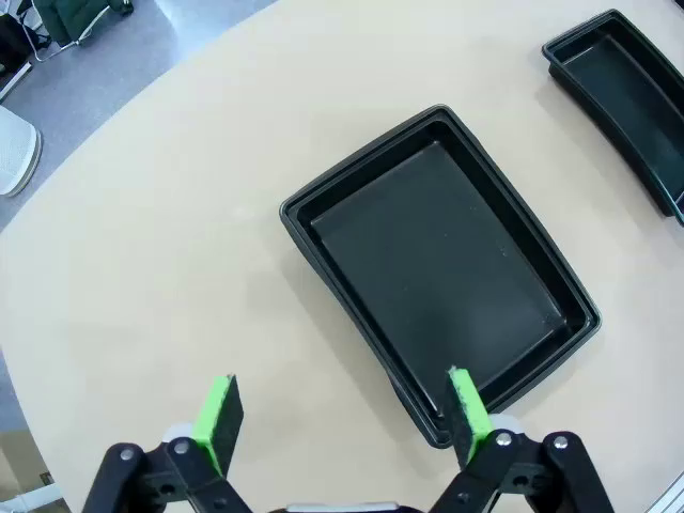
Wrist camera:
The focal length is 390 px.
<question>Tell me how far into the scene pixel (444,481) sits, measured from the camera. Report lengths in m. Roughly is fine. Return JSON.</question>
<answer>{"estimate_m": 0.23}</answer>
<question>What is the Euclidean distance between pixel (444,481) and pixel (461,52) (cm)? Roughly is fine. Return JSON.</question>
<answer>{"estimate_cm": 33}</answer>
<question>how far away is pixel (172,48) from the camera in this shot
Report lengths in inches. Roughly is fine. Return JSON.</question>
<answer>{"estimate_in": 53}</answer>
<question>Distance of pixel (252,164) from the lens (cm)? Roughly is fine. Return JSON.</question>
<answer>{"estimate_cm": 28}</answer>
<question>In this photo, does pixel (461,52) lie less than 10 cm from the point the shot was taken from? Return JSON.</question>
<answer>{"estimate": false}</answer>
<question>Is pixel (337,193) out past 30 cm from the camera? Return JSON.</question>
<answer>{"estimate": false}</answer>
